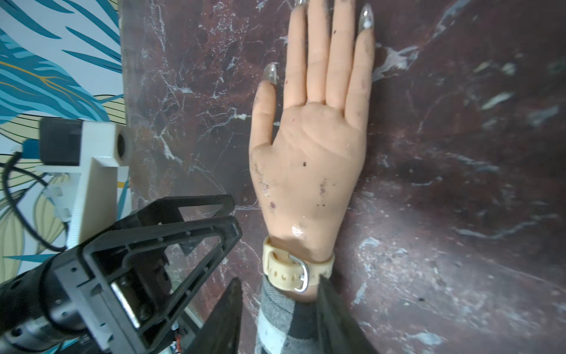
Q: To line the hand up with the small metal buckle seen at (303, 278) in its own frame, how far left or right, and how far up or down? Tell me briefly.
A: You'd move 1.6 centimetres to the right and 2.5 centimetres down.
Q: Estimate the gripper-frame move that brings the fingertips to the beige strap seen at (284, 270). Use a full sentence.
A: Go 0.3 centimetres to the right, 2.1 centimetres down and 2.6 centimetres forward.
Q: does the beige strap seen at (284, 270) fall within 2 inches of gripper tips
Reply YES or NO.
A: YES
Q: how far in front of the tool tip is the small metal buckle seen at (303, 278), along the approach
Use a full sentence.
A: To be level with the small metal buckle seen at (303, 278), the gripper must still advance 2.4 centimetres.
